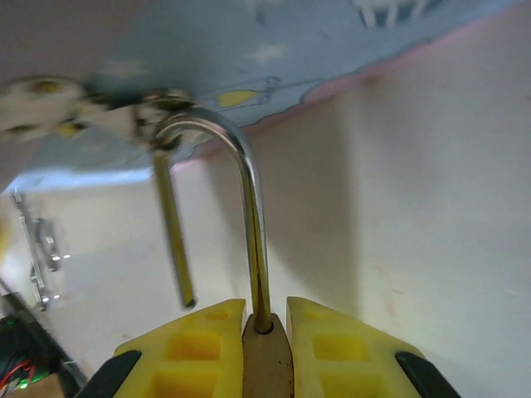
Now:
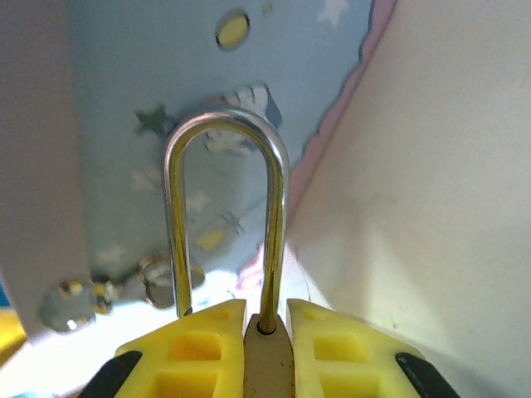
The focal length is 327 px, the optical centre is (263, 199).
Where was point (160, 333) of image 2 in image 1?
on the gripper
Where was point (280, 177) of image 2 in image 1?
moved
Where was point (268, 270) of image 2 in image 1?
moved
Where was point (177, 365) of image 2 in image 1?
on the gripper
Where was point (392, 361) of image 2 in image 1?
on the gripper
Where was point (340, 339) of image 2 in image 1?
moved
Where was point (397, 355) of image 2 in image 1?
on the gripper
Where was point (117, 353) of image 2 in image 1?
on the gripper
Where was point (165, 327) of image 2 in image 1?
on the gripper
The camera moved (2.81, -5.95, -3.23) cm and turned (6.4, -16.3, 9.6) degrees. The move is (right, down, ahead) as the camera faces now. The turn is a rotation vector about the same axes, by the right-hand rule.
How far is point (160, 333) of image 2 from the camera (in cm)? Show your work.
Same point in image 1: it moves with the camera, so can't triangulate
Depth: about 7.1 cm
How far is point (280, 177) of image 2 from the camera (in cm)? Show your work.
Same point in image 1: it moved, so can't triangulate
Depth: about 6.7 cm
